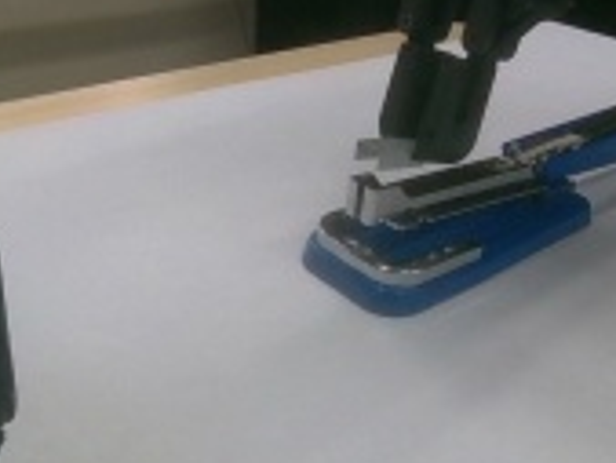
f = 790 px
In camera coordinates, the spot at pixel (107,260) has a depth of 31cm.
The depth at the spot at pixel (282,129) is 44cm.
The vector from the spot at pixel (52,337) to the spot at pixel (107,260) has a length of 5cm.
The spot at pixel (606,297) is at a depth of 31cm.
Compared with the spot at pixel (515,344), the spot at pixel (85,38) is farther from the lens by 116cm.
Measured from the camera, the spot at pixel (52,337) is 26cm away.
The spot at pixel (322,278) sits 30cm from the camera.
